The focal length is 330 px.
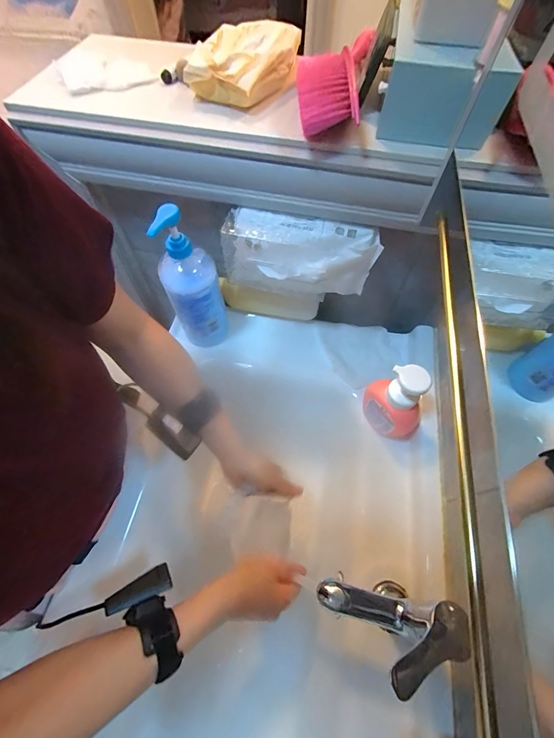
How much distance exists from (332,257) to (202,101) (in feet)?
0.940

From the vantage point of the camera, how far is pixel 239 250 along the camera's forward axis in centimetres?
49.7

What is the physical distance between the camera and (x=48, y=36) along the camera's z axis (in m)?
1.519

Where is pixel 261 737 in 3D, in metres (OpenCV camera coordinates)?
(-0.023, 0.539, 0.475)

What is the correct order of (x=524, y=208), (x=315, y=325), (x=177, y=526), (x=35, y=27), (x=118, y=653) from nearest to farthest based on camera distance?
(x=118, y=653), (x=524, y=208), (x=177, y=526), (x=315, y=325), (x=35, y=27)

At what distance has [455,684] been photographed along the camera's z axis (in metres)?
0.374

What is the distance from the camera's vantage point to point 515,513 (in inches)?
17.00

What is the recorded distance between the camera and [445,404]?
52.4 centimetres

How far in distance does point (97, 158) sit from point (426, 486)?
0.690 m

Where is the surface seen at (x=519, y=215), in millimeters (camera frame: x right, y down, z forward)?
(319, -203, 429)

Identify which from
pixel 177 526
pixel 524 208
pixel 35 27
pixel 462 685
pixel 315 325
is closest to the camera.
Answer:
pixel 462 685

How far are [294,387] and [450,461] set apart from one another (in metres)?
0.285

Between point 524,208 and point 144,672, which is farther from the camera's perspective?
point 524,208

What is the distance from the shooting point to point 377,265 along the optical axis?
1.892ft

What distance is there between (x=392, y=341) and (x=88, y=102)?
24.78 inches

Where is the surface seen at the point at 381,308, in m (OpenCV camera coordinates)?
(0.207, -0.120, 0.642)

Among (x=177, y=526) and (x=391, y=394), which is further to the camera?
(x=177, y=526)

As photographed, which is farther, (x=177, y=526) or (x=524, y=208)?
(x=177, y=526)

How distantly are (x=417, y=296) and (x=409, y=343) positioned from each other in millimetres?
86

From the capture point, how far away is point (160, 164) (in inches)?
18.87

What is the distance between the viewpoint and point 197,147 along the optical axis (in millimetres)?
447

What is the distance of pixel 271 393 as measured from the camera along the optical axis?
24.95 inches

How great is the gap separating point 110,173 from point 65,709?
2.026 feet
